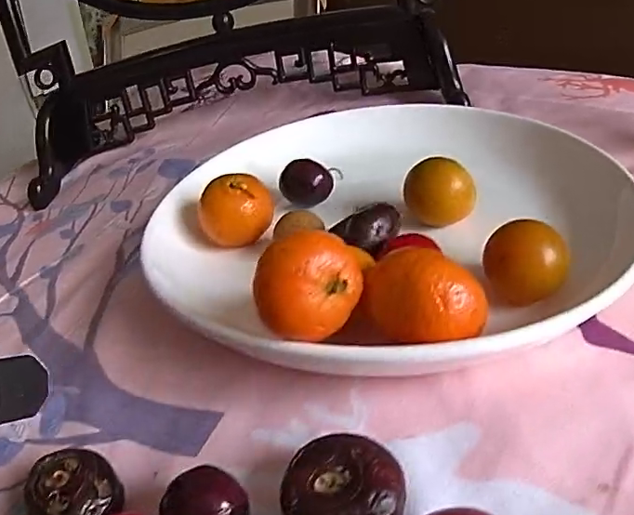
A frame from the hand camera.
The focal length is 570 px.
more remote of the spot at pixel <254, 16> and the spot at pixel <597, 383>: The spot at pixel <254, 16>.
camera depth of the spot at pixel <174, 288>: 0.256 m.
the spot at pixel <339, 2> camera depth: 1.193 m.
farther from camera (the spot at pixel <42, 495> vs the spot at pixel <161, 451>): The spot at pixel <161, 451>.
